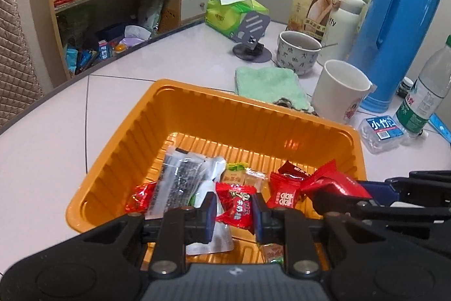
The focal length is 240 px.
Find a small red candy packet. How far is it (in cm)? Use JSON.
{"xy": [237, 207], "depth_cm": 15.1}
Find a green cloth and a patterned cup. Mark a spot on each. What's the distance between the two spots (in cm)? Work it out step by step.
Green cloth: pixel (270, 85), depth ≈ 39.5 cm
Patterned cup: pixel (297, 51), depth ≈ 42.2 cm
Difference in the image plane ≈ 9.5 cm
Depth difference = 42.2 - 39.5 = 2.7 cm
Total distance = sqrt(difference in the image plane^2 + depth difference^2) = sqrt(9.5^2 + 2.7^2) = 9.9 cm
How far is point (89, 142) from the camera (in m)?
0.299
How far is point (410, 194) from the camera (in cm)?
14.8
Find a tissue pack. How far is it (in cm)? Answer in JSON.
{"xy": [234, 14], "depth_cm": 50.2}
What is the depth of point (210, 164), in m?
0.273
